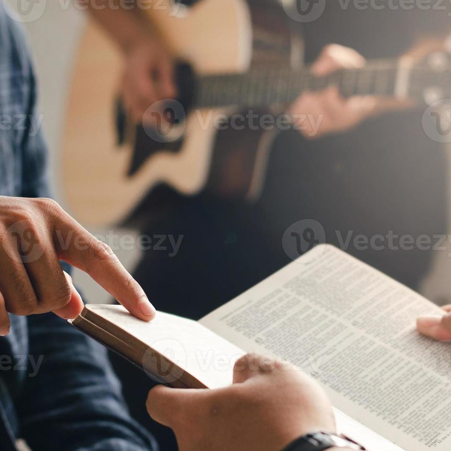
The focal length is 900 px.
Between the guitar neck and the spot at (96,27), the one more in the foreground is the guitar neck.
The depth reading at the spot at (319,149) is 163 cm.
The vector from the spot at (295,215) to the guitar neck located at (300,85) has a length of 24 cm.
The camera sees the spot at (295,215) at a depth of 164 cm.
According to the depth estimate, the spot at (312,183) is 164 cm from the camera.
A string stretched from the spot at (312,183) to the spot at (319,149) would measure 6 cm.
